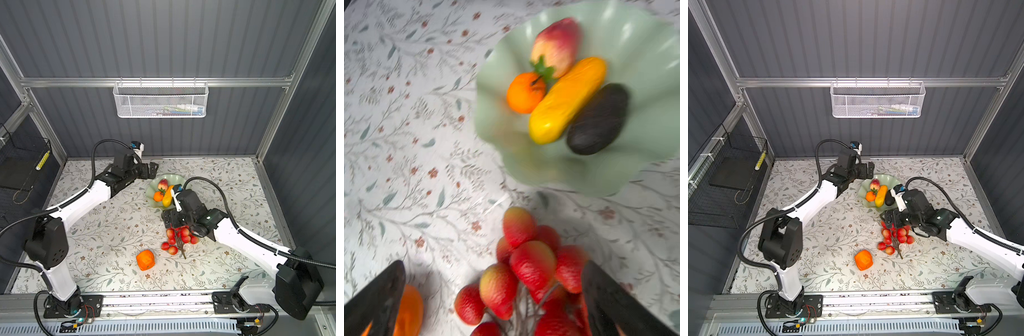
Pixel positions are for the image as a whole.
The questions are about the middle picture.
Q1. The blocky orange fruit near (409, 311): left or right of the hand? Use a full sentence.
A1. To grasp the blocky orange fruit near (409, 311), the jaws have to slide left.

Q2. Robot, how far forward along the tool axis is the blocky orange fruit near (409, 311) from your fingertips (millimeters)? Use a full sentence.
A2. For the fingertips to be even with the blocky orange fruit near (409, 311), the arm must advance 59 millimeters.

